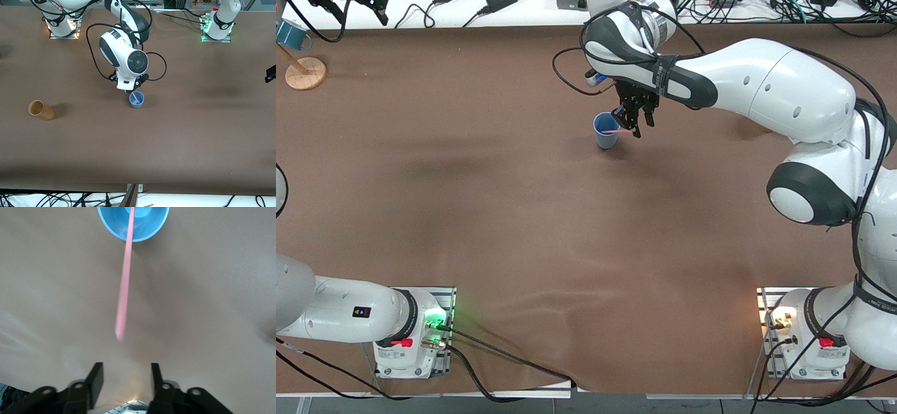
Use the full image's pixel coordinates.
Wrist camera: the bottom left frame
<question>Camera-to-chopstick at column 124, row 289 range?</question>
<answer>~16.1 cm</answer>
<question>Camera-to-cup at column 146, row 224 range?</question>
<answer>~24.1 cm</answer>
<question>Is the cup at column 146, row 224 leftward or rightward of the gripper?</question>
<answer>right</answer>
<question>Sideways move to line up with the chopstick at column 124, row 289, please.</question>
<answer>left 0.4 cm</answer>
